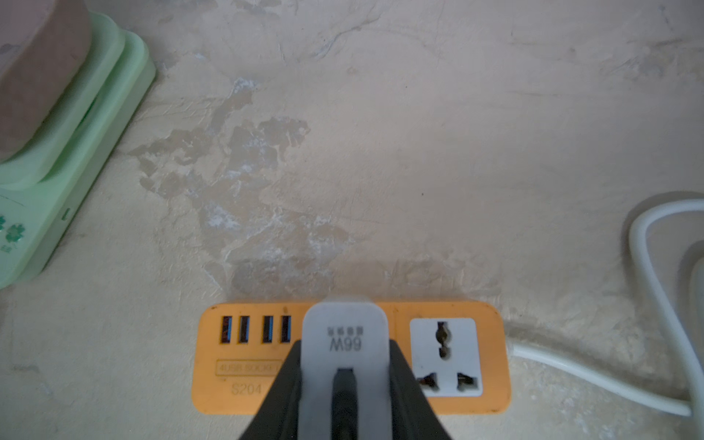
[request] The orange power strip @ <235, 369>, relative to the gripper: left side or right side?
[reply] left
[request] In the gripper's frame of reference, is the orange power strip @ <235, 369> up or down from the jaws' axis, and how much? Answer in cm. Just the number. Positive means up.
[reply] -3.3
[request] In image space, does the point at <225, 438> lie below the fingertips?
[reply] yes
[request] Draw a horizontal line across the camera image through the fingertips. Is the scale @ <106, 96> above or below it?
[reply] above
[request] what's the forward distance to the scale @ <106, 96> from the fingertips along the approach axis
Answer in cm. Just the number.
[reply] 12.4
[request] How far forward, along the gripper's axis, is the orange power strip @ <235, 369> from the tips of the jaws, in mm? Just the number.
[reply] 18
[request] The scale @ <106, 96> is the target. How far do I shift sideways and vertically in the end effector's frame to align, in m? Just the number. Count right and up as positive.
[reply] (-0.169, 0.081)
